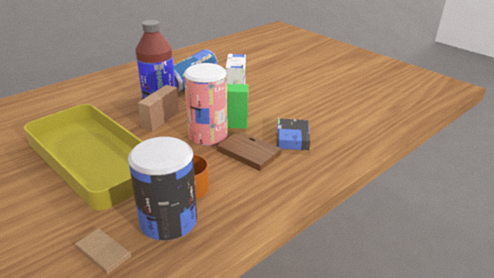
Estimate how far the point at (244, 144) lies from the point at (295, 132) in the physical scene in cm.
8.9 cm

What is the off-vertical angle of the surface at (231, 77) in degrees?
0°

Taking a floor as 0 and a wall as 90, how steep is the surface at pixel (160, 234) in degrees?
90°

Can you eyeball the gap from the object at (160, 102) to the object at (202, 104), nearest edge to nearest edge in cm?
5.9 cm

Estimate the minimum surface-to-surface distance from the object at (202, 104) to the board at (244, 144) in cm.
0.7 cm

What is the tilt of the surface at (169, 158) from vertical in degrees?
90°

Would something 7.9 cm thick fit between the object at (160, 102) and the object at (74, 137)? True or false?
False

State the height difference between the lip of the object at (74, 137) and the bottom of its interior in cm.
2.8 cm

